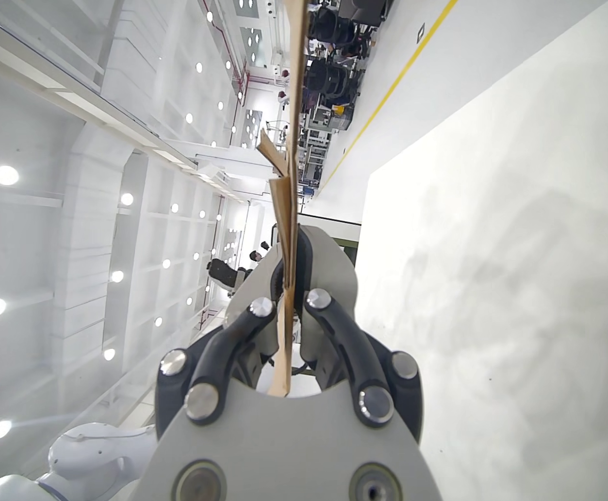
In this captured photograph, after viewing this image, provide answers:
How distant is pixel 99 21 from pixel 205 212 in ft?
14.23

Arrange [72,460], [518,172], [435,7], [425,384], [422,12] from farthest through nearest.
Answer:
1. [422,12]
2. [435,7]
3. [72,460]
4. [425,384]
5. [518,172]

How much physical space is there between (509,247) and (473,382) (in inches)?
5.45

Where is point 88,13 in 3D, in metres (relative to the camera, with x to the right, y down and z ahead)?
(-2.880, -3.141, 2.422)

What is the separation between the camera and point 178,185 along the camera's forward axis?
17.383 feet

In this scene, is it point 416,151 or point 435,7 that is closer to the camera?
point 416,151

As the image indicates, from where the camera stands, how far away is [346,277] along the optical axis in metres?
0.10

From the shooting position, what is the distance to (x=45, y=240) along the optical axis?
2.97 m

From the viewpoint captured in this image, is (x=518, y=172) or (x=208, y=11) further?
(x=208, y=11)

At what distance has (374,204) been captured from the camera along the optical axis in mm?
577

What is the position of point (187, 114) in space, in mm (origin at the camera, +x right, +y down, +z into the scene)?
(-2492, -2903, 4600)

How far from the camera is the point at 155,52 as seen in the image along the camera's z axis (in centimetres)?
350.0

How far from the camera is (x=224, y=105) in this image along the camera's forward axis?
580.6 centimetres

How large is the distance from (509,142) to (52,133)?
14.967ft

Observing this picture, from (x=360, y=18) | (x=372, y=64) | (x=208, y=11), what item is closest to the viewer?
(x=360, y=18)

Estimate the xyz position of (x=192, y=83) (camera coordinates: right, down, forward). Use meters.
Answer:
(-2.377, -3.545, 4.501)

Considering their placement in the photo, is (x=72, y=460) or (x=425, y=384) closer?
(x=425, y=384)

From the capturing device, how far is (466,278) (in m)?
0.25

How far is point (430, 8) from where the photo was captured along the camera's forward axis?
59.83 inches

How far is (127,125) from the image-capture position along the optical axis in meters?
3.11

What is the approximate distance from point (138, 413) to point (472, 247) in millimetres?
6267

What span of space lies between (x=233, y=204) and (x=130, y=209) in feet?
9.31

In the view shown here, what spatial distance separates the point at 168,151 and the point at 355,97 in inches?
135.36
